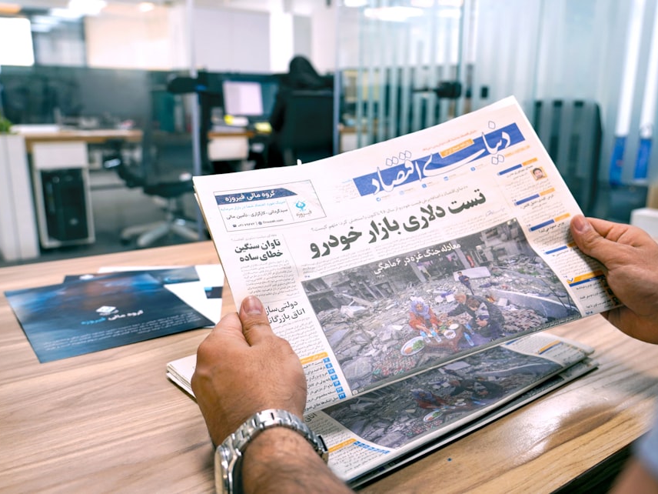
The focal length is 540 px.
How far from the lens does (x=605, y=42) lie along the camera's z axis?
205 cm

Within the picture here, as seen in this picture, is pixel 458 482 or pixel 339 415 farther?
pixel 339 415

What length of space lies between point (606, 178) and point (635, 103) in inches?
14.3

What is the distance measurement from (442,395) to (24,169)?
363 cm

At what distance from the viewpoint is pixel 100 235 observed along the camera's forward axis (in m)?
4.18

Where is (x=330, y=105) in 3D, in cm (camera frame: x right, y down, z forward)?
(1, -96, 367)

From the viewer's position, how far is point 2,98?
3925mm

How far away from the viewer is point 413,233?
0.56 meters

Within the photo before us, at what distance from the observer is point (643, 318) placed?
1.88ft

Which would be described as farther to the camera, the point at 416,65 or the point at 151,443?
the point at 416,65

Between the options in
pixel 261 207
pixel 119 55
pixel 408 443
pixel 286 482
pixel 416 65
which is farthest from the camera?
pixel 119 55

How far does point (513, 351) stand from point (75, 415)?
1.49 ft

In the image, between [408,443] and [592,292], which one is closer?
[408,443]

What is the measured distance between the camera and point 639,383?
0.54m

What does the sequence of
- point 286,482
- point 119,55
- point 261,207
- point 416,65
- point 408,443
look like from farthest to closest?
point 119,55
point 416,65
point 261,207
point 408,443
point 286,482

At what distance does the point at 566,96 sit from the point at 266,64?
6.23 meters

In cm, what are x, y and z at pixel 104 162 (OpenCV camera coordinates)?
(-157, -59, 382)

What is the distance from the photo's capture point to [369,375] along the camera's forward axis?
47 cm

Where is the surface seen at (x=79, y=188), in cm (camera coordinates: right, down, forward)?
(-170, -40, 373)

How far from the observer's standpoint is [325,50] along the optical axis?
749cm

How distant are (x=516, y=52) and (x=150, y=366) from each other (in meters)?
2.39

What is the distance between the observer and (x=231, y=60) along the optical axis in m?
7.51

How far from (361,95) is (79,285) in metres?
2.85
